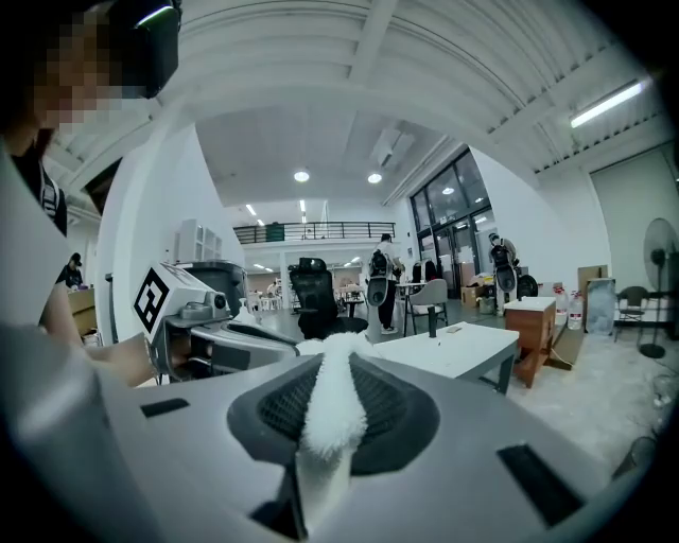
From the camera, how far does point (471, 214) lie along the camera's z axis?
12.056ft

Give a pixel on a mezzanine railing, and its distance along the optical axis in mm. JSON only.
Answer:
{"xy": [308, 227], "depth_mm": 6299}

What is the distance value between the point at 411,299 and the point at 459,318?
66.29 inches

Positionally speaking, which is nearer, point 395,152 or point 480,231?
point 480,231

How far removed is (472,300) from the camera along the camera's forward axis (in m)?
3.13

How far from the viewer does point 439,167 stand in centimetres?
408.5

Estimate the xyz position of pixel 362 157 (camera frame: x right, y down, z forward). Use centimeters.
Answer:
(82.9, -406.5, 474.1)

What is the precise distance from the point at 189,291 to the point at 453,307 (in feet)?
14.79

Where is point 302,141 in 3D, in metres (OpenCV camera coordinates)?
(-1.016, -3.885, 3.784)

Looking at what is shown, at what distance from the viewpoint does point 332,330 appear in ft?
4.11

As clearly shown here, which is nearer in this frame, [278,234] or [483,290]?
[483,290]

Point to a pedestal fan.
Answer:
(661, 267)

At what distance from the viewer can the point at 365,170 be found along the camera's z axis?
17.608ft

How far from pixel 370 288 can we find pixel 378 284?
0.12 m

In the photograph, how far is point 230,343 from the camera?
0.380ft

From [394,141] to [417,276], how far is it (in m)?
4.56

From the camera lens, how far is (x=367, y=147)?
434.0 cm

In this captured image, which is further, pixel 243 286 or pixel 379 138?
pixel 379 138

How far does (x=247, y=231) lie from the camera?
5.74 metres
